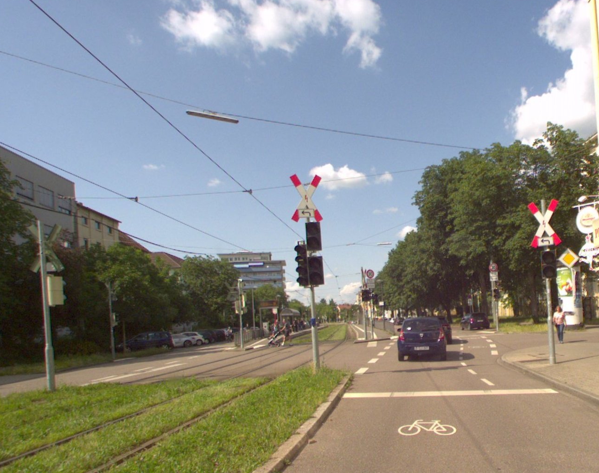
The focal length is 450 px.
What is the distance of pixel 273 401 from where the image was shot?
300 inches

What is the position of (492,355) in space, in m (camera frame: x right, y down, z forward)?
(7.01, 4.18, 14.99)

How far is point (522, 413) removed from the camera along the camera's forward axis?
5.84 metres

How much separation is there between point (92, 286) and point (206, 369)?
25.9 metres

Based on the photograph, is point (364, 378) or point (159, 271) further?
point (159, 271)

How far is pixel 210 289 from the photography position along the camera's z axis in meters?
74.7

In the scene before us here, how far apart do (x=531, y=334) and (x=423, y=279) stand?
69.9 feet

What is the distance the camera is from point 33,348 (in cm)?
3553

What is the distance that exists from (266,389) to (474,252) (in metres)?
24.4

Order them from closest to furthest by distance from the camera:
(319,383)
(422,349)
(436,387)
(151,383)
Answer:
(436,387) → (319,383) → (151,383) → (422,349)

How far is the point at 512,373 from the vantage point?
10212 millimetres

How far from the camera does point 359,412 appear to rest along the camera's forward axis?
21.8 feet

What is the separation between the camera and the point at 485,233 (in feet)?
98.1

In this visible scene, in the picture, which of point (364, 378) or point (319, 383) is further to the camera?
point (364, 378)

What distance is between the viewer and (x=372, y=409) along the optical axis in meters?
6.83

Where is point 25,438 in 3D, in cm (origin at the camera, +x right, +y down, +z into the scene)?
(-382, 293, 728)

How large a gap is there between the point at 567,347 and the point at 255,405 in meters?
12.4

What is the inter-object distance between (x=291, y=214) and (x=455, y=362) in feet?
22.2

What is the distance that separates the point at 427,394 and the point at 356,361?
7317 mm

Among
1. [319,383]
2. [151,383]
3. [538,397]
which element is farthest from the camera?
[151,383]

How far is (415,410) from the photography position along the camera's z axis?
670 cm

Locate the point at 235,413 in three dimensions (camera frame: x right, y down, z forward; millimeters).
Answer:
(-946, 2688, 7026)
